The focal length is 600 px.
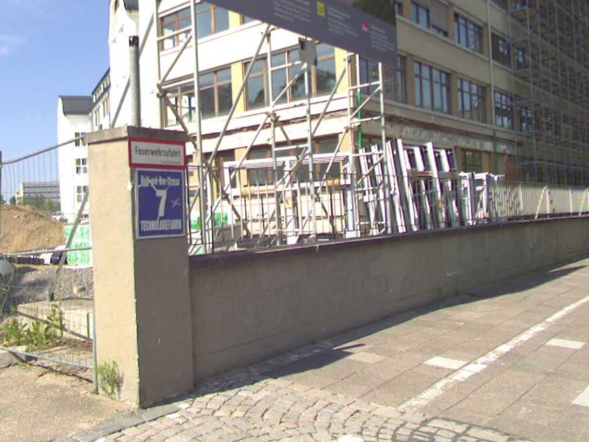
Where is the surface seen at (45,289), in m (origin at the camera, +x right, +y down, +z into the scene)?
(-4.38, 1.20, 9.96)

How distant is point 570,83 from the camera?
59.9 m

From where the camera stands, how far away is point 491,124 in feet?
133

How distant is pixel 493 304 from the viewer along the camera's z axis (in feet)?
28.3

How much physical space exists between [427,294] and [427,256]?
496 mm

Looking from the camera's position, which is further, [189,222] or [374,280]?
[374,280]

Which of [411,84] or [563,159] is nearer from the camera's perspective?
[411,84]

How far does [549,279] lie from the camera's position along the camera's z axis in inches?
441

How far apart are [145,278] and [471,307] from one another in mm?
5435

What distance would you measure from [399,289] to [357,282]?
1.03m

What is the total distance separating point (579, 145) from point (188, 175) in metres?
54.7

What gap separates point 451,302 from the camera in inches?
341

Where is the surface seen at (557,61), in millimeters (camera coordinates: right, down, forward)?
(19943, -12099, 50800)

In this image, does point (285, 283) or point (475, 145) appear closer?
point (285, 283)

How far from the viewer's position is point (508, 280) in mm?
10975

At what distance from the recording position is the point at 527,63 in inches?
1913

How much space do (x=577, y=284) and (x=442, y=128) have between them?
81.3 ft

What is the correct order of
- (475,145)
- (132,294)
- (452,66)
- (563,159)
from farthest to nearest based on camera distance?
(563,159) → (475,145) → (452,66) → (132,294)

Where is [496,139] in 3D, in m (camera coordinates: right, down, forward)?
(12.63, -5.18, 41.49)

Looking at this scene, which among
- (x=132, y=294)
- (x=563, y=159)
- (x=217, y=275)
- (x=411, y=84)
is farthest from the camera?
(x=563, y=159)

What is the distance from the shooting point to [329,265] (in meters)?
6.39

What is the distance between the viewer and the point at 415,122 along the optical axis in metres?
31.4

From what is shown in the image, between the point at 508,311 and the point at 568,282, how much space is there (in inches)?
128
